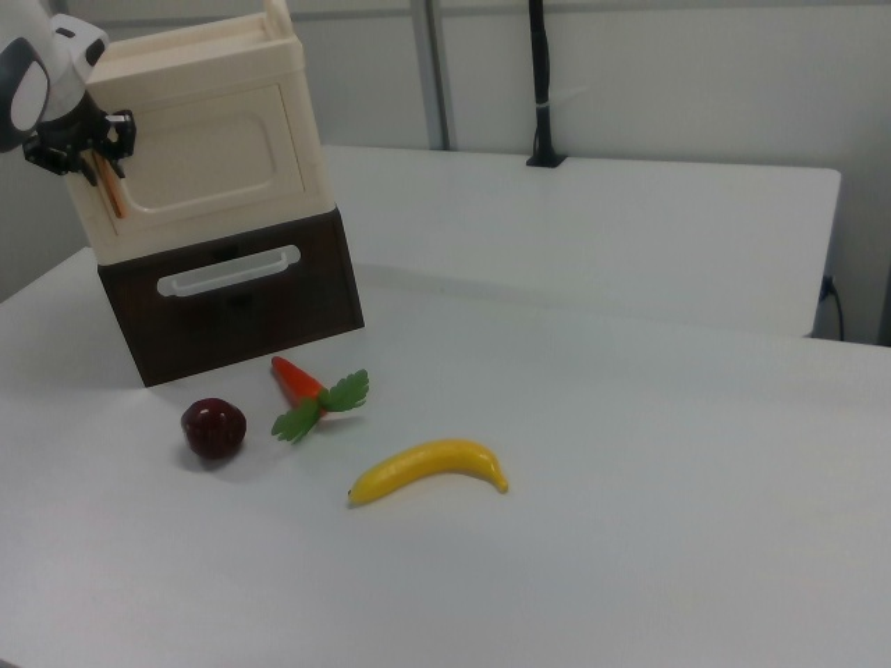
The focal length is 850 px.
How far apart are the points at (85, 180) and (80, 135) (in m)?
0.133
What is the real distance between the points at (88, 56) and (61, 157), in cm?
17.7
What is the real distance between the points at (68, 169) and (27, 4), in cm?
28.6
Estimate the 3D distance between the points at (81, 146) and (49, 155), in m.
0.045
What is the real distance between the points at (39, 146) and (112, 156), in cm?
8.4
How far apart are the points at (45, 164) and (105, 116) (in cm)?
9.9
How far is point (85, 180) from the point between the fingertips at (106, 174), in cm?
2.8
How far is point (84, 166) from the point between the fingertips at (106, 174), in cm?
3.9
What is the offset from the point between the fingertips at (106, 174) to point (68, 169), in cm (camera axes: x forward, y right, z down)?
-4.7, -2.9, 0.2
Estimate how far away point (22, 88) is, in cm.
81.1
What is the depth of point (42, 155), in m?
1.029
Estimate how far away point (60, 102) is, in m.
0.919
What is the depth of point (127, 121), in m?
1.034
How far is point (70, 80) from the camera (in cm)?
91.5
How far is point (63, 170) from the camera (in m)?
1.064
